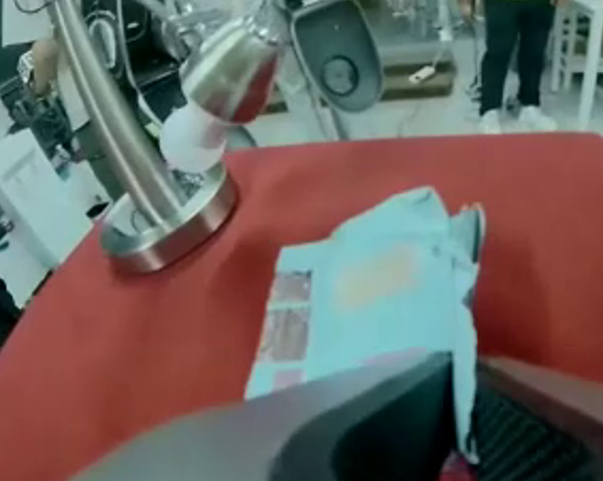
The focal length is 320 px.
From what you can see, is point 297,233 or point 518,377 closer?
point 518,377

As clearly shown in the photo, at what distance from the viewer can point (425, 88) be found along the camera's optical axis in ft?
6.981

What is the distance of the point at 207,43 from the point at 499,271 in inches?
8.83

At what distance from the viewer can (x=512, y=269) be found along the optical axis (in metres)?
0.168

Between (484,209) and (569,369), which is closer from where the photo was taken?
(569,369)

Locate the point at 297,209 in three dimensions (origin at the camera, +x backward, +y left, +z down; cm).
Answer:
(-29.4, 0.4, -2.7)

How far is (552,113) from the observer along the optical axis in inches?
58.77

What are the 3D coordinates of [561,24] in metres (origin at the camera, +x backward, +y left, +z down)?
(-1.423, -1.682, -1.560)

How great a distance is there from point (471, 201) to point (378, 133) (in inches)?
74.90

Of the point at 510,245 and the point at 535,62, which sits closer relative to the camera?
the point at 510,245

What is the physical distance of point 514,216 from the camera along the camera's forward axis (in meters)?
0.193

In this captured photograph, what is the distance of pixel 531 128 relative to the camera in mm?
1474

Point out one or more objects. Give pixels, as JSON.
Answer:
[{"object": "light-blue wrapper", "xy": [369, 286]}]

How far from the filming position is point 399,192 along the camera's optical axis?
26.0 centimetres

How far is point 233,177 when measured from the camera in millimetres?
361

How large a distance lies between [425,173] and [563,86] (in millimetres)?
2524

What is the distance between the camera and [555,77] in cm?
164.2

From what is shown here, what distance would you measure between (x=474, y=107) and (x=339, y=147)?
6.573ft
